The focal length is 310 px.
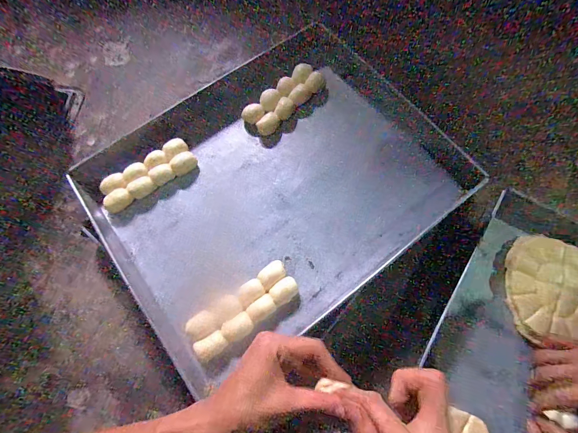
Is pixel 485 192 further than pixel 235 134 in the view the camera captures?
No

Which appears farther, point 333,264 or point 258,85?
point 258,85

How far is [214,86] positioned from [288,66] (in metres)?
0.138

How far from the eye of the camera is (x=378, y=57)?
1.763 ft

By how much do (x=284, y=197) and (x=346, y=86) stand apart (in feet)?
0.765

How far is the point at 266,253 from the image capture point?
486 millimetres

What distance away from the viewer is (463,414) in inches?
16.97

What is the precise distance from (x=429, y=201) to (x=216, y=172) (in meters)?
0.349

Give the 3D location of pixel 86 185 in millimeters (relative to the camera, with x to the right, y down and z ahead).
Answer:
(-314, -48, 483)

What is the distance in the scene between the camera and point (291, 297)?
0.451 meters

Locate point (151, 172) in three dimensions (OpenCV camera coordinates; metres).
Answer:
(-0.224, -0.071, 0.505)

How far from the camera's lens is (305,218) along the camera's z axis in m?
0.505

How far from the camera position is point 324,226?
1.642 ft

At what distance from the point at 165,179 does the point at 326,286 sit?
312 millimetres

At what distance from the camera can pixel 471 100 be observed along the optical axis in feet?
1.603

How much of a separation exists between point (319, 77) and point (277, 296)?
15.30 inches

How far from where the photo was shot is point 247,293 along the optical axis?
0.449 metres

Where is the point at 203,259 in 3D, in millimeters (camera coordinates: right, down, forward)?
(-135, 69, 492)

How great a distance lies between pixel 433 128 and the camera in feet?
1.651

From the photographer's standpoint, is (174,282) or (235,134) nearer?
(174,282)

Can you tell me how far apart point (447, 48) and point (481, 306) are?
415 millimetres
